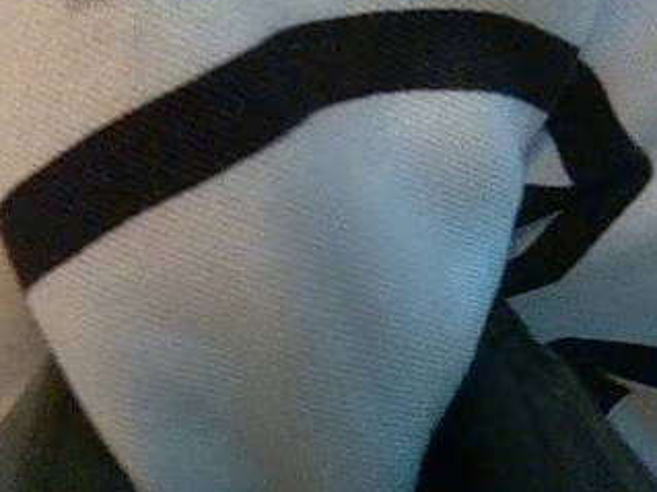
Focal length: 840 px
> does the camera sit more than 6 inches from point (530, 408)
a: Yes
b: No
b
> Which is closest to the camera between point (379, 62) and point (602, 289)?
a: point (602, 289)
b: point (379, 62)
b
> Next, the distance between point (58, 215) and point (577, 155).
a: 2 inches
b: 1 inch
a
> What's the z-distance of point (557, 268) from the camera?
a: 4 inches
b: 2 inches
a
